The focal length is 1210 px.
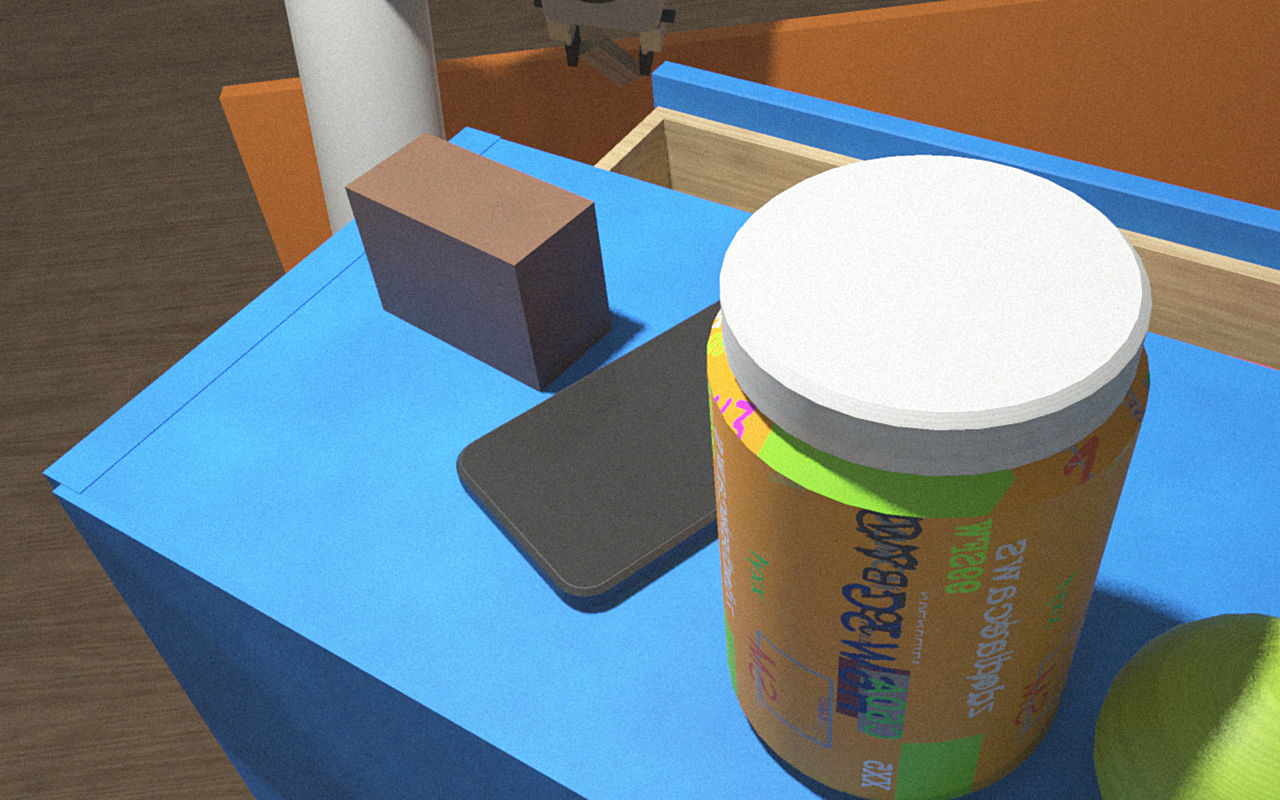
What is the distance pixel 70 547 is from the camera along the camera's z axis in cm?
206.8

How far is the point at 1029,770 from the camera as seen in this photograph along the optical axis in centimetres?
28.2

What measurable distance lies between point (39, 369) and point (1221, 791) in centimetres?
254.4

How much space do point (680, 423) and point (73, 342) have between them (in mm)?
2400

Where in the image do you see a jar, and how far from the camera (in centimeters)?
(918, 463), 19.8 centimeters

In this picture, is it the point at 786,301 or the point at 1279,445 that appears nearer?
the point at 786,301

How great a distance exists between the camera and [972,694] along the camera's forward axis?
9.52 inches

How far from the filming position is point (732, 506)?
0.781 ft

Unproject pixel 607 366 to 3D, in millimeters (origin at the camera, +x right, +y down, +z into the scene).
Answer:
(-10, -10, 380)

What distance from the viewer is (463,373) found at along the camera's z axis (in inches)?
15.58

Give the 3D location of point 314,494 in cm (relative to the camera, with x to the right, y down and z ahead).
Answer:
(-9.8, 2.8, 36.4)

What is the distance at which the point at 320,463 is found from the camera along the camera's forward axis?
0.37 meters

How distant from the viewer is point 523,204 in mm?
370

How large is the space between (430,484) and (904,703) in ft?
0.56

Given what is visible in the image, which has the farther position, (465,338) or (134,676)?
(134,676)

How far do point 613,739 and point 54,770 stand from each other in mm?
1754

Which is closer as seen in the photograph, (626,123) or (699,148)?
(699,148)

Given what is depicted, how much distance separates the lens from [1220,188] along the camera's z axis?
3.940 feet
